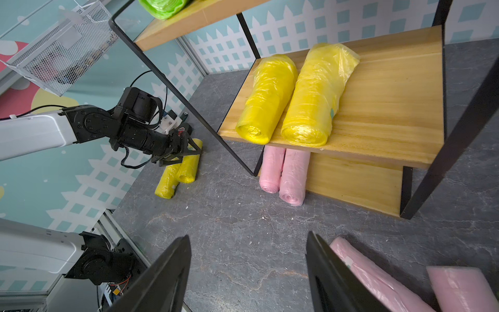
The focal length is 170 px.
Relative to my fingertips, how far to the side is the loose pink roll seen at (378,281)? Measure in millimetres. No need to be exact. 173 mm right
depth from camera for the loose pink roll seen at (378,281)
Measure in millimetres. No need to be exact. 228 mm
